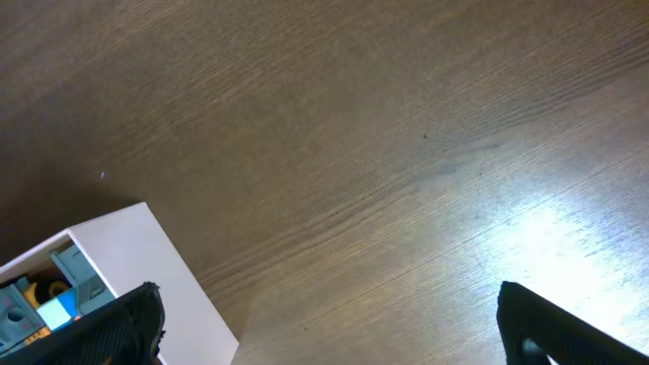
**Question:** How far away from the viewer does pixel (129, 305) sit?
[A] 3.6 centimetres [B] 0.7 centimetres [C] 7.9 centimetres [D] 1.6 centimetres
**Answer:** [C] 7.9 centimetres

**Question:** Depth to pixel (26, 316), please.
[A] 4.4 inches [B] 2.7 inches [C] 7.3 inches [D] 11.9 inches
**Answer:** [D] 11.9 inches

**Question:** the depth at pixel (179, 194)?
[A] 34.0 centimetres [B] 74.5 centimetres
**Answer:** [A] 34.0 centimetres

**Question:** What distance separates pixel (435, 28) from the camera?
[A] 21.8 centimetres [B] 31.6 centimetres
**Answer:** [B] 31.6 centimetres

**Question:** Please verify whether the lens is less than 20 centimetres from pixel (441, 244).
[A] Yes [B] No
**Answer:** [B] No

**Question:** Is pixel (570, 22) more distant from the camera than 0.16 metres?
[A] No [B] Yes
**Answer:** [B] Yes

